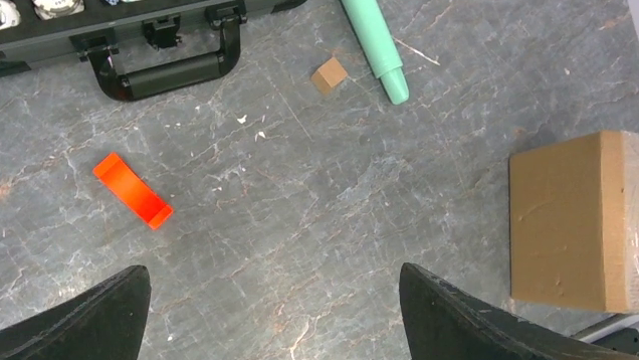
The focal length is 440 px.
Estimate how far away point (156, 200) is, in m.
0.407
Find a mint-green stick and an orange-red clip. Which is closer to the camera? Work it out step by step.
Mint-green stick: at (391, 64), depth ≈ 46.8 cm
Orange-red clip: at (113, 172), depth ≈ 39.1 cm
Compare the depths: 39.1 < 46.8
Closer to the camera: orange-red clip
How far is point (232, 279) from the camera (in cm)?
43.3
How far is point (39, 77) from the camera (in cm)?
39.8
